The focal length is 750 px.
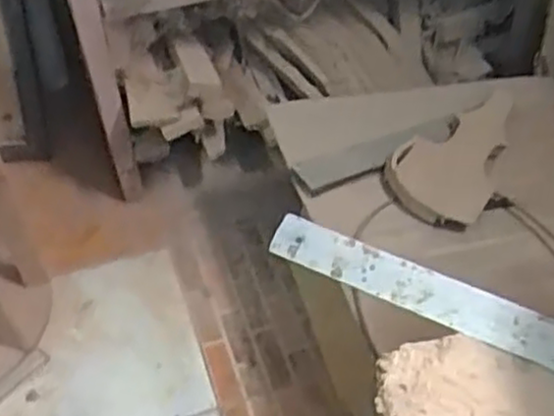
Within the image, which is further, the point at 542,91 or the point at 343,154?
the point at 542,91

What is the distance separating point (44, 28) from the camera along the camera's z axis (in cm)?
175.7

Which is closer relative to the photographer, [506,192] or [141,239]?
[506,192]

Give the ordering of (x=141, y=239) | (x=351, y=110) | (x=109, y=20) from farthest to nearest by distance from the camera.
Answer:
(x=141, y=239), (x=351, y=110), (x=109, y=20)

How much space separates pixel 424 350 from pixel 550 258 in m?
0.648

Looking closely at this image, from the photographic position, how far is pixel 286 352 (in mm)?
1526

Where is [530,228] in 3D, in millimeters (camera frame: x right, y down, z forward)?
(427, 35, 1272)

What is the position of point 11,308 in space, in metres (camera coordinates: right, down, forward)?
(-0.525, 0.198, 1.481)

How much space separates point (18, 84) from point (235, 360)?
2.587 feet

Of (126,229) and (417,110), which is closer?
(417,110)

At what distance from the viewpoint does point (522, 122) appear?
1406mm

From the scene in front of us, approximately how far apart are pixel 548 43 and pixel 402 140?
524mm

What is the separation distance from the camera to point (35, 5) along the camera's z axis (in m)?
1.683

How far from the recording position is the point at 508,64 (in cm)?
172.2

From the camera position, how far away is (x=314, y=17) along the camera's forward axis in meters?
1.498

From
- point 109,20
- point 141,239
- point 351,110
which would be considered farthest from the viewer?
point 141,239

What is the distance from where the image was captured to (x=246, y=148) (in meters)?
1.665

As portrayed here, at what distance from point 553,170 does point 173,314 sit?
0.799m

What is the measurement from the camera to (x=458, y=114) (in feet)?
4.566

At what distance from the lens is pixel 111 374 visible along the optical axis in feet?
4.950

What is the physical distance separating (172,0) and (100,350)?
0.708m

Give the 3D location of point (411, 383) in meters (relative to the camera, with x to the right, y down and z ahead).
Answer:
(0.117, 0.153, 0.659)

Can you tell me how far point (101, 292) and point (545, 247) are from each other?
0.889 m
